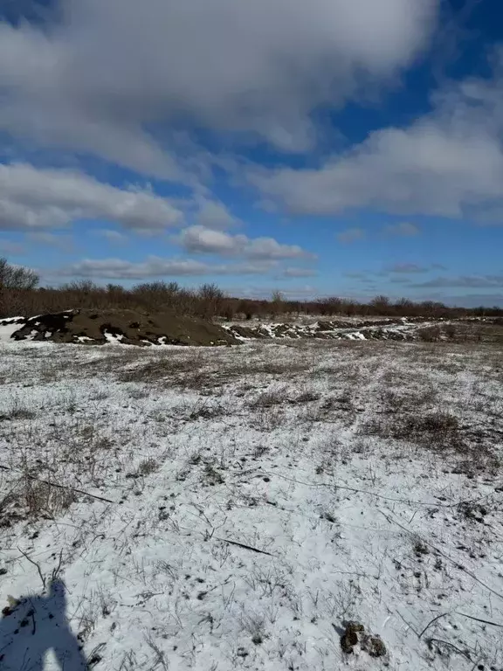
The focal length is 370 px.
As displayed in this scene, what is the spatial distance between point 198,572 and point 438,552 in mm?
2548

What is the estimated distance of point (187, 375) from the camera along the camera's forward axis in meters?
13.1

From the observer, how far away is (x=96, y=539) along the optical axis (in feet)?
13.3

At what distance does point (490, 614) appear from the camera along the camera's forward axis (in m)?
3.21

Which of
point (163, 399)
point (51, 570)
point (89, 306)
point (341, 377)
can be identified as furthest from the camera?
point (89, 306)

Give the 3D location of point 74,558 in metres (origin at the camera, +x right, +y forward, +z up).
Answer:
(-1.79, 3.77, -2.25)

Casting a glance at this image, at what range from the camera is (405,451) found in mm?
6676

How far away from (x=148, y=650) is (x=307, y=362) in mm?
14879

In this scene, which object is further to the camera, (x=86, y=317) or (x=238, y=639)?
(x=86, y=317)

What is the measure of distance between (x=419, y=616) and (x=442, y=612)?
231 millimetres

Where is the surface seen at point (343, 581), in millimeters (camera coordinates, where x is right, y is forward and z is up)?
(881, 3564, -2350)

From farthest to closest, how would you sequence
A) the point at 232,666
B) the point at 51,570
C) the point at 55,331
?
the point at 55,331 > the point at 51,570 > the point at 232,666

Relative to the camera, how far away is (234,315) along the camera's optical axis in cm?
5694

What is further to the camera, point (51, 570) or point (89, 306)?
point (89, 306)

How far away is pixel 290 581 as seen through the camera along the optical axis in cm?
355

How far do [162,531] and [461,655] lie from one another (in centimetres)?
297

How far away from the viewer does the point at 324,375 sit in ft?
45.8

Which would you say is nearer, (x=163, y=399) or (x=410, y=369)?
(x=163, y=399)

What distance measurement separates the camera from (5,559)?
3.71 meters

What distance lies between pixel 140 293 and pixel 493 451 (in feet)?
167

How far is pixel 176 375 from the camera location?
1307 cm

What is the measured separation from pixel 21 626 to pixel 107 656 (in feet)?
2.67

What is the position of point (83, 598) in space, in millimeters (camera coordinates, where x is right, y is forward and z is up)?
(-1474, 3270, -2308)
